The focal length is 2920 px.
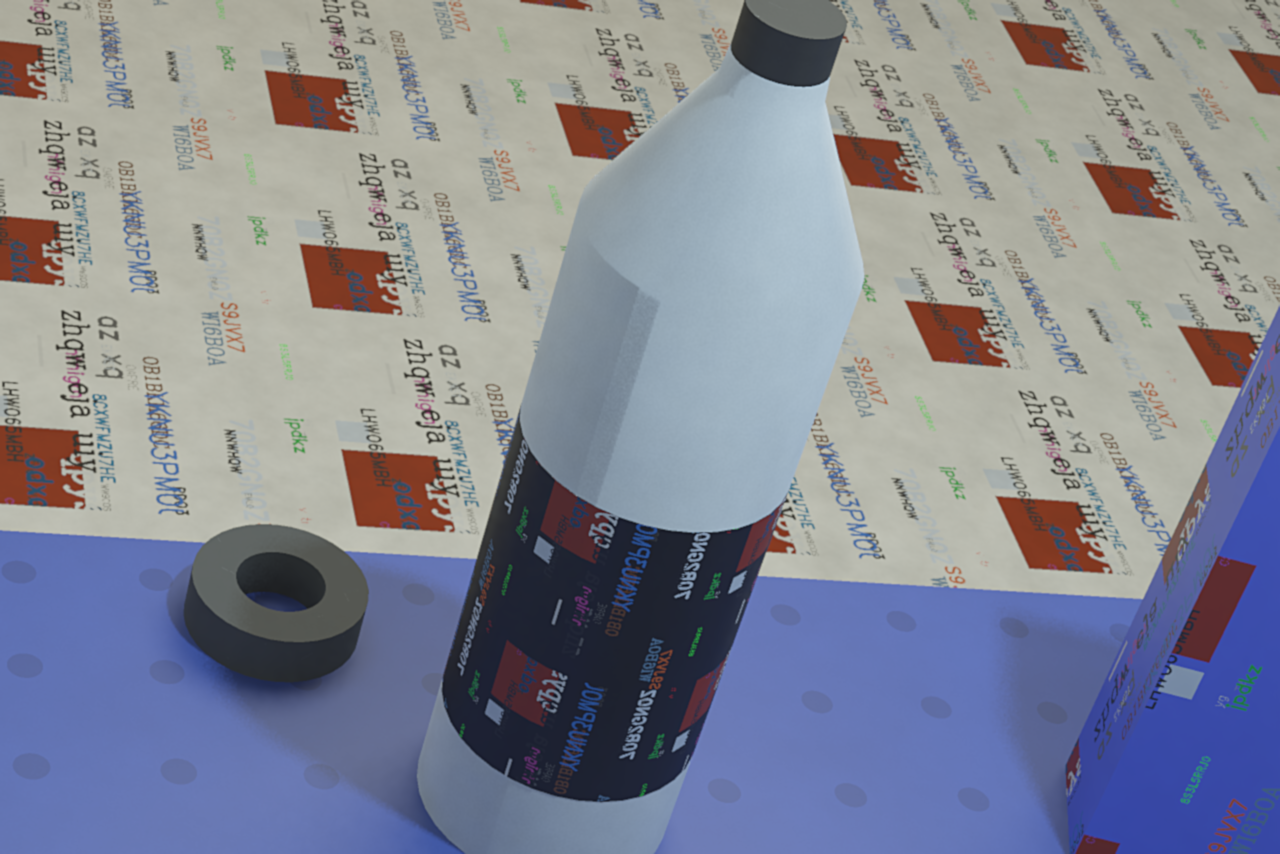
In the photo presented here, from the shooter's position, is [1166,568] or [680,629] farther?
[1166,568]

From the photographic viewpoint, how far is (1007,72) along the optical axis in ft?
11.619

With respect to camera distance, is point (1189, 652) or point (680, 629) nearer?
point (680, 629)

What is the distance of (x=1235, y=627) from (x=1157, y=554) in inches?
73.20

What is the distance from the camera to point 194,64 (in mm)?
3076

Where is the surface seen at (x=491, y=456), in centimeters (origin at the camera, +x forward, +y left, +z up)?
(266.2, 13.6, -2.7)

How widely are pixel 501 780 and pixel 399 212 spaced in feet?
6.691

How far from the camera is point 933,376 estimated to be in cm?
295.8

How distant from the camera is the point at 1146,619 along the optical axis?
3.360ft

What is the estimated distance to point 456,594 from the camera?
107.4cm

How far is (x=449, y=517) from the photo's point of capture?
257.6cm

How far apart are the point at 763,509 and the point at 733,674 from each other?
0.648ft

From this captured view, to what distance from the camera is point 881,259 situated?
3116mm

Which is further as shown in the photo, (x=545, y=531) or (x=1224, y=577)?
(x=1224, y=577)

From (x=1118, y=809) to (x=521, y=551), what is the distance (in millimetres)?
255

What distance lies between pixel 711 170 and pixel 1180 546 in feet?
0.877

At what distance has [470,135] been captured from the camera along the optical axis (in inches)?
122.20

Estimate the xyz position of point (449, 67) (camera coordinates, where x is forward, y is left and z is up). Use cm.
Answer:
(320.8, 20.9, 39.5)

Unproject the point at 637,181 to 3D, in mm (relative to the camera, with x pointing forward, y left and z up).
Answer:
(843, 1, 71)

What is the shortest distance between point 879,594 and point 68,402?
1.551 meters

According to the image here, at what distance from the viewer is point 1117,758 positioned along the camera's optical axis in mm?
1014
